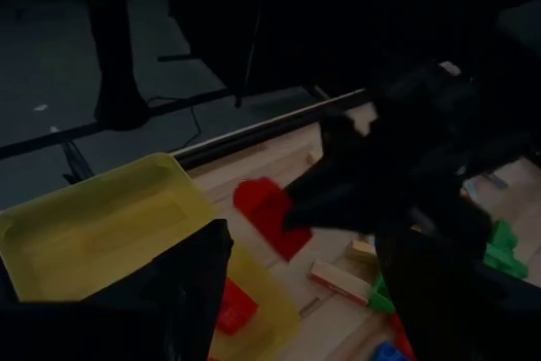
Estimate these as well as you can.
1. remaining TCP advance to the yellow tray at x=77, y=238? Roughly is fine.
23 cm along the approach axis.
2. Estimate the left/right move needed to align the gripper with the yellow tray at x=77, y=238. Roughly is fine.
Roughly 23 cm left.
